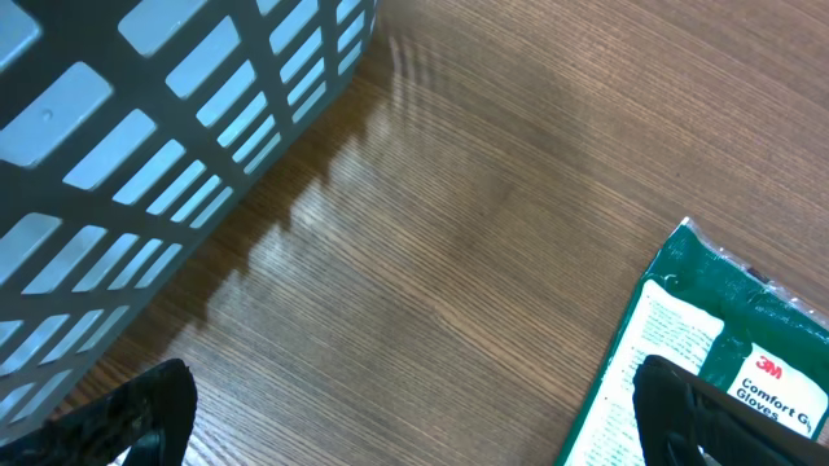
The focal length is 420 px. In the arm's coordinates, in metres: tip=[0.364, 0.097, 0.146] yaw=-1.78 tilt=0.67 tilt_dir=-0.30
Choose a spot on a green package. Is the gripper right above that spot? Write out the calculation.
Green package: pixel (713, 317)
Spot straight below the gripper: (395, 346)
Gap right in the picture ≈ 0.194 m
Gap up in the picture ≈ 0.019 m
Picture right, in the arm's axes = (cos(yaw), sin(yaw)) = (cos(-1.78), sin(-1.78)) = (-0.208, -0.978)
Picture up, in the arm's axes = (-sin(yaw), cos(yaw)) = (0.978, -0.208)
Move = gap right · picture right + gap up · picture up = 0.194 · (-0.208, -0.978) + 0.019 · (0.978, -0.208) = (-0.022, -0.194) m
New position = tip + move = (0.364, 0.097) + (-0.022, -0.194) = (0.342, -0.097) m
Length of the move = √((-0.022)² + (-0.194)²) = 0.195 m
Lined up (within 0.02 m)? 0.195 ≥ 0.02, so no
